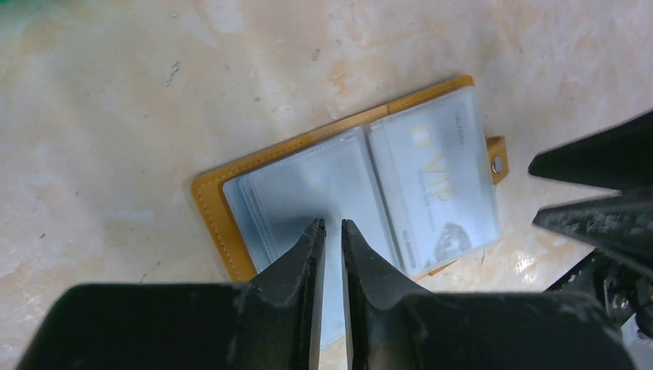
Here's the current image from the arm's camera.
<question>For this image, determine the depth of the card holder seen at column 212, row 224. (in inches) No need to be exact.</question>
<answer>6 in</answer>
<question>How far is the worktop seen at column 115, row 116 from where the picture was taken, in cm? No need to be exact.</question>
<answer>12 cm</answer>
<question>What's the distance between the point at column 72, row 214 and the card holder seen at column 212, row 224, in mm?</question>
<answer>49 mm</answer>
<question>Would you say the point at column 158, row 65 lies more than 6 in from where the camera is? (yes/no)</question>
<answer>No</answer>
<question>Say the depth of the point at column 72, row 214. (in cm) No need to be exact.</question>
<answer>12 cm</answer>
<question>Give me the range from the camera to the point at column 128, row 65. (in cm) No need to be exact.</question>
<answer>12 cm</answer>
